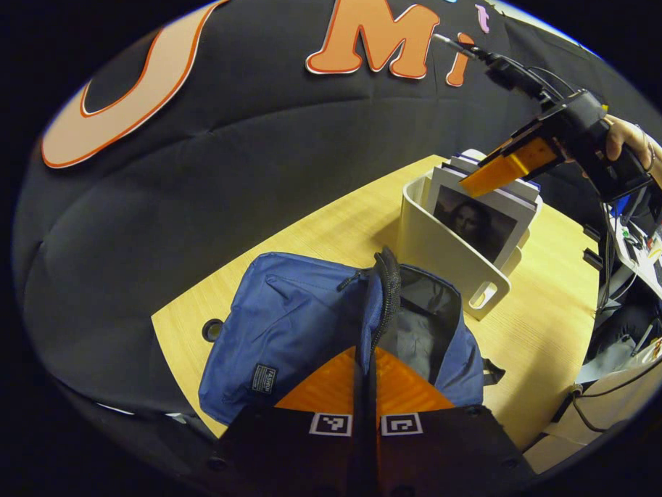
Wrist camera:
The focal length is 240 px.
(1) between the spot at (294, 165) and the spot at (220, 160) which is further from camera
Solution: The spot at (294, 165).
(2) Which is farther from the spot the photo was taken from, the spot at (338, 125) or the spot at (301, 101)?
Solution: The spot at (338, 125).
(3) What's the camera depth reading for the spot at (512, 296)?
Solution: 0.361 m.
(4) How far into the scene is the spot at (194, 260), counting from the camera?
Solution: 0.393 m.
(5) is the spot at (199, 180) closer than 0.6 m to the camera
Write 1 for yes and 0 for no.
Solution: 1
